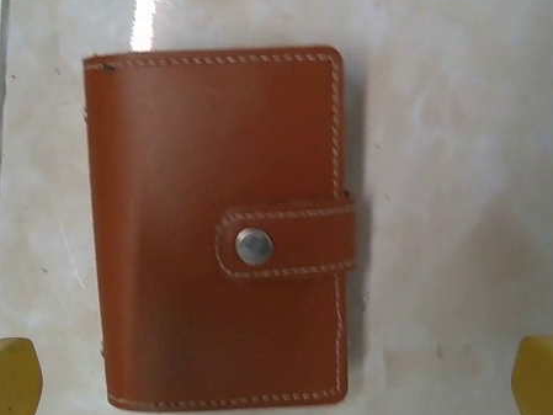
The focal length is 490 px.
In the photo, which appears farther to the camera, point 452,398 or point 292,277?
point 452,398

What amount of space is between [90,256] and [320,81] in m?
0.094

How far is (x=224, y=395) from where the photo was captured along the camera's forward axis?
0.142m

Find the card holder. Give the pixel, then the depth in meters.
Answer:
(219, 229), 0.131 meters

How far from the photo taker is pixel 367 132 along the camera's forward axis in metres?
0.149

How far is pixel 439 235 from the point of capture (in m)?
0.154

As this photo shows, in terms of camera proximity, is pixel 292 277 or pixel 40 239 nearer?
pixel 292 277

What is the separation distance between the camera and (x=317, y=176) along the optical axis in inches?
5.22

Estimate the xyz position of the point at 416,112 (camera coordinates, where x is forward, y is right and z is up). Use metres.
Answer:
(0.148, 0.043, 0.029)

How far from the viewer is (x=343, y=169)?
13.4cm

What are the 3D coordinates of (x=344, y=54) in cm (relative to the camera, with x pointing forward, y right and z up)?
(14.6, 2.1, 4.7)

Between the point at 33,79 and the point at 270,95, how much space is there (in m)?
0.081

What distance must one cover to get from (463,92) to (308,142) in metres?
0.054

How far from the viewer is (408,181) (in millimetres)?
151

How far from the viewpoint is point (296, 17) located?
14.5cm

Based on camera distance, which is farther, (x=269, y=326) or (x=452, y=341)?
(x=452, y=341)

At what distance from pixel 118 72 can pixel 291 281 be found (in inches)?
2.89

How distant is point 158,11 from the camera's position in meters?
0.146
